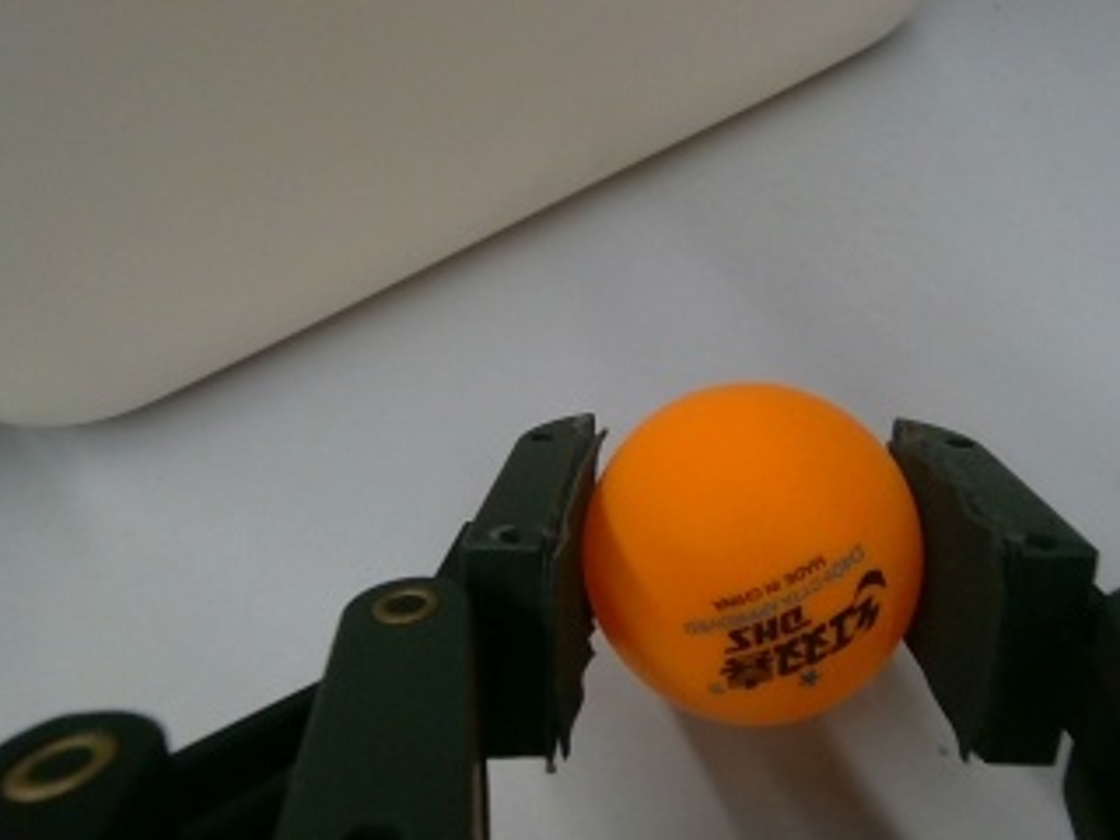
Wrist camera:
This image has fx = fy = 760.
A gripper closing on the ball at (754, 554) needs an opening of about 0.03 m.
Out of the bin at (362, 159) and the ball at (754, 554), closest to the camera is the ball.
